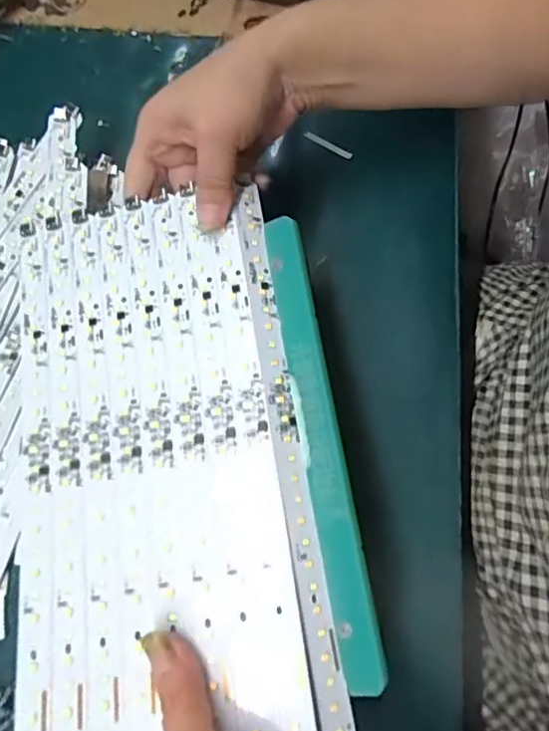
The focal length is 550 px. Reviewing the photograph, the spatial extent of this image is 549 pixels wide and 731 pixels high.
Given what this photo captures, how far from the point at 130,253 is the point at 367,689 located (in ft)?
0.827

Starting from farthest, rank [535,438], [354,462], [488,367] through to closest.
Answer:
[488,367] > [354,462] > [535,438]

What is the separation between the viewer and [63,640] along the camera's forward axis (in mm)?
299

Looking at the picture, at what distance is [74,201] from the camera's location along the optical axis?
356 mm

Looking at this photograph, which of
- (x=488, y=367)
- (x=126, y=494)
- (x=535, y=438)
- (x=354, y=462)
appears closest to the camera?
(x=535, y=438)

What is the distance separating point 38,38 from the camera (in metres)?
0.415

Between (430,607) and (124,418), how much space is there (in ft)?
0.695

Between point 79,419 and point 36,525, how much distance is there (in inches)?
2.15

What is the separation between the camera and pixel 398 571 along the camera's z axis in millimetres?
359

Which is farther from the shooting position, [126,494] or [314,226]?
[314,226]

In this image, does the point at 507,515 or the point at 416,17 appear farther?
the point at 507,515

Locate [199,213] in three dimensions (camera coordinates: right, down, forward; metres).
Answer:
(-0.042, -0.087, 0.304)

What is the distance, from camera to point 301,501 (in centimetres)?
29.6

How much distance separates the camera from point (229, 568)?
29.0cm

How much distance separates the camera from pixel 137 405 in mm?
312

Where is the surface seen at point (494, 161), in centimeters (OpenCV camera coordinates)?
(29.9, -27.7, 69.6)

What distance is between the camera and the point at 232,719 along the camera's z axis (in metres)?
0.276

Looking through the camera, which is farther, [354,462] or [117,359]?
[354,462]

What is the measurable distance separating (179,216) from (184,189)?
0.016m

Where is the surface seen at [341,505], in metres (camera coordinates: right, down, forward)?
(0.034, 0.067, 0.288)

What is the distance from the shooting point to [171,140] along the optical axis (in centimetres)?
30.2

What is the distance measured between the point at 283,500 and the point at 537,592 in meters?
0.138

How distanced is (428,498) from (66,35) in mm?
437
